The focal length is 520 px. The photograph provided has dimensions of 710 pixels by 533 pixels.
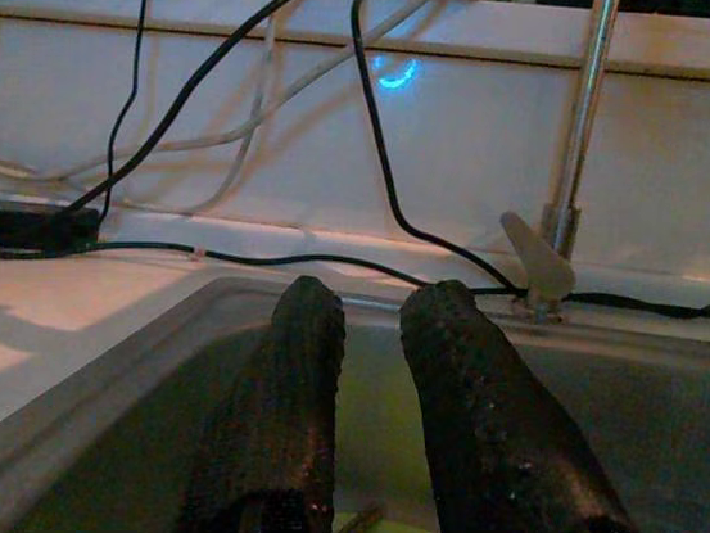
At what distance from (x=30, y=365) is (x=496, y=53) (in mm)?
386

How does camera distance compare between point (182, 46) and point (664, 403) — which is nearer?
point (664, 403)

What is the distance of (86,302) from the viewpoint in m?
0.344

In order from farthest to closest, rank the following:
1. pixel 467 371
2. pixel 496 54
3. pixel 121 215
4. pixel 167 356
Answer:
1. pixel 121 215
2. pixel 496 54
3. pixel 167 356
4. pixel 467 371

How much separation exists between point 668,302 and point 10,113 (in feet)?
2.014

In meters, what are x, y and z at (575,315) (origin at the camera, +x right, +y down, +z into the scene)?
(0.179, 0.040, 0.425)

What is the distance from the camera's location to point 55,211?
44.8 cm

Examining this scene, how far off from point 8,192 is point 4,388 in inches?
12.62

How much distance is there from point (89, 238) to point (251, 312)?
0.194m

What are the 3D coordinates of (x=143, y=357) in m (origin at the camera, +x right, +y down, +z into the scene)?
(-0.114, 0.049, 0.275)

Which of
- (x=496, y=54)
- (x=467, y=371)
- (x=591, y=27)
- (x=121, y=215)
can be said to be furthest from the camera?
(x=121, y=215)

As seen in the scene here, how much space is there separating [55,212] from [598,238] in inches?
18.69

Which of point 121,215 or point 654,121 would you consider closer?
point 654,121

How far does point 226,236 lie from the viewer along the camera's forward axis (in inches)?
18.44

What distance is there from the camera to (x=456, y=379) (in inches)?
2.89

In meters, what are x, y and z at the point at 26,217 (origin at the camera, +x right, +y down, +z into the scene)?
(-0.283, -0.042, 0.436)

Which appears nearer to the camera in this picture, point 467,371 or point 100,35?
point 467,371

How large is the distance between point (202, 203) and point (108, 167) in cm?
8.5

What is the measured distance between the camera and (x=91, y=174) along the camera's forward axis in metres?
0.466

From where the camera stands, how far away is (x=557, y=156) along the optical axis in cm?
43.4

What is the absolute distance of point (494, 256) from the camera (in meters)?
0.451

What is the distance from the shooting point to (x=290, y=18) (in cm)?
41.0

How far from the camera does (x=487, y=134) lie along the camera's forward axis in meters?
0.435
